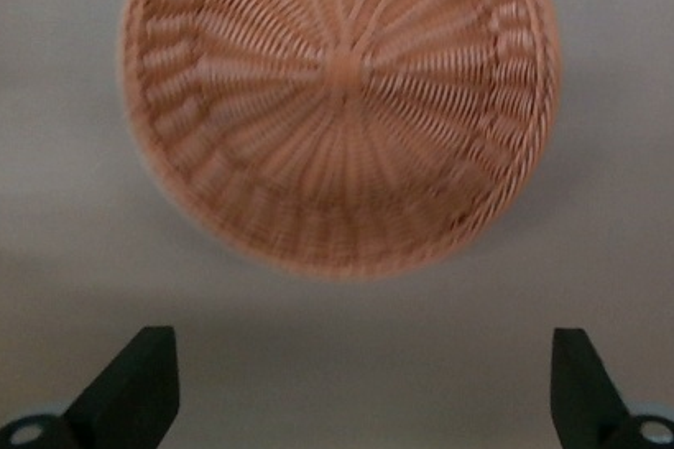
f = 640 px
Horizontal alignment with the basket located at <339, 60> requires moving which way, left or right?
Left

In this picture, how far from the camera is the basket located at <339, 60> (inches)?
18.2 inches

